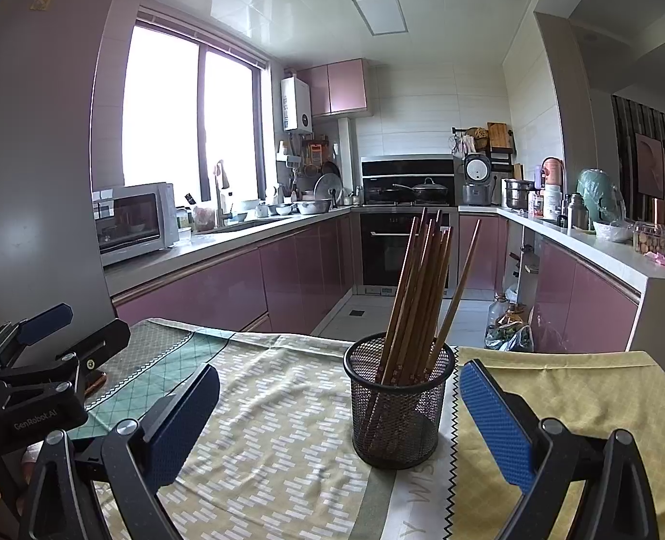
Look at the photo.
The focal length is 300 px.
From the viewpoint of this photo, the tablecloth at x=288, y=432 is 10.5 in away.
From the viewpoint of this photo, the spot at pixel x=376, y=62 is 94.7 in away.
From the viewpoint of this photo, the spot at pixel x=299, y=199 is 100.2 in away.
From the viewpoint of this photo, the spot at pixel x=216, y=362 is 15.8 in away.
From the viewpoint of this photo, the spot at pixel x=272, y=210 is 87.0 in away.
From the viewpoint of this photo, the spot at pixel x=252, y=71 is 84.6 in away.
